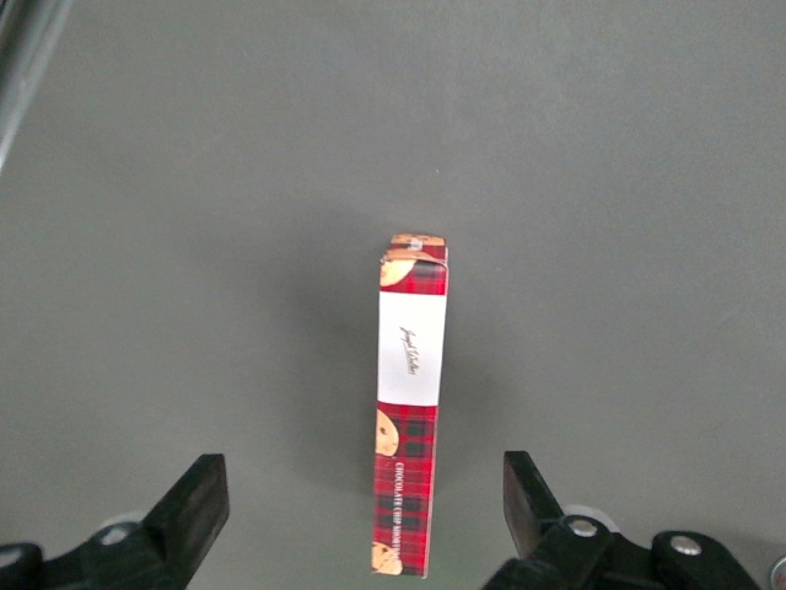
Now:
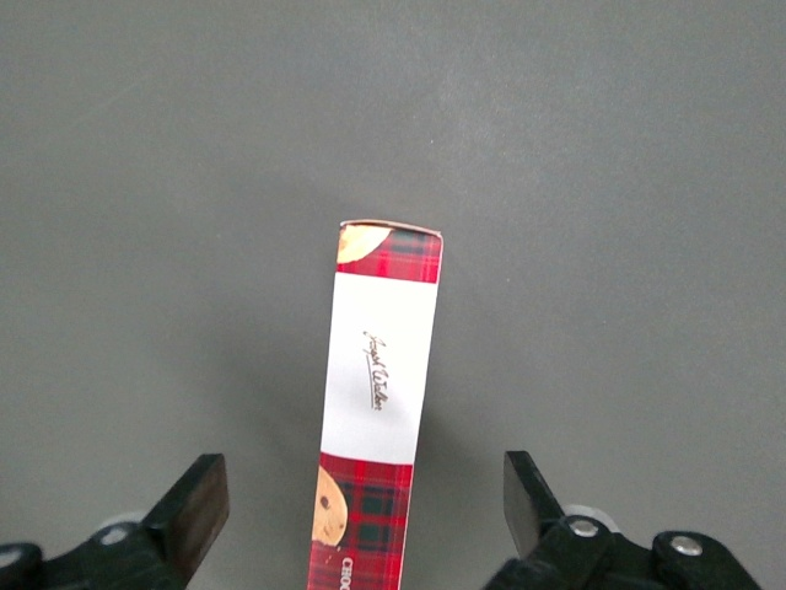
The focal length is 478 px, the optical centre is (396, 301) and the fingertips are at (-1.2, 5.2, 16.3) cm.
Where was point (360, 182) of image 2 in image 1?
[387, 204]
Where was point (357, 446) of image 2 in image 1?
[401, 396]
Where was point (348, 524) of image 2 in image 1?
[398, 443]
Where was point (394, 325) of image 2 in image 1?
[420, 323]
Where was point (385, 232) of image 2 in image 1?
[410, 264]
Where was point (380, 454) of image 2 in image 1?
[415, 400]
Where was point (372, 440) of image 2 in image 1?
[410, 392]
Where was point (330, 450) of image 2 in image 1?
[384, 399]
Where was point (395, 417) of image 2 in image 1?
[424, 379]
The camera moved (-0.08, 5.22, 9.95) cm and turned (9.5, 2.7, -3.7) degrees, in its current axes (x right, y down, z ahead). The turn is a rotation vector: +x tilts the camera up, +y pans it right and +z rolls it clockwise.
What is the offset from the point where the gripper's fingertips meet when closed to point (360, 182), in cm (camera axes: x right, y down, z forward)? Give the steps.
Same point in image 1: (387, 204)
Lens distortion: small
Without the rotation = (387, 204) rotated by (-9.5, -2.7, 3.7) degrees = (368, 283)
Shift in y = 283 - 182 = 101 px
Pixels from centre = 283 - 301 = -18 px
Depth = (focal length · move down - pixels from centre · move ahead) / shift = (478 · 5.22 - (-18) · 9.95) / 101 = (2495.16 - (-179.1)) / 101 = 2674.26 / 101 = 26.5 cm
Right of the camera = (x - centre x) · depth / focal length = (360 - 396) · 26.5 / 478 = -2.0 cm
Down from the camera = (y - centre y) · depth / focal length = (182 - 301) · 26.5 / 478 = -6.6 cm
Offset = (right, down, depth) - fingertips = (-2.0, -6.6, 26.5) - (-1.2, 5.2, 16.3) = (-0.8, -11.8, 10.2) cm
Between the fingers? no
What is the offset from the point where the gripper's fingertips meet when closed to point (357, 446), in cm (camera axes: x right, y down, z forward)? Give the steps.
Same point in image 1: (401, 396)
Lens distortion: small
Without the rotation = (401, 396) rotated by (-9.5, -2.7, 3.7) degrees = (369, 481)
Shift in y = 481 - 446 = 35 px
Pixels from centre = 481 - 301 = 180 px
Depth = (focal length · move down - pixels from centre · move ahead) / shift = (478 · 5.22 - 180 · 9.95) / 35 = (2495.16 - 1791) / 35 = 704.16 / 35 = 20.1 cm
Right of the camera = (x - centre x) · depth / focal length = (357 - 396) · 20.1 / 478 = -1.6 cm
Down from the camera = (y - centre y) · depth / focal length = (446 - 301) · 20.1 / 478 = 6.1 cm
Offset = (right, down, depth) - fingertips = (-1.6, 6.1, 20.1) - (-1.2, 5.2, 16.3) = (-0.4, 0.9, 3.8) cm
Between the fingers? no
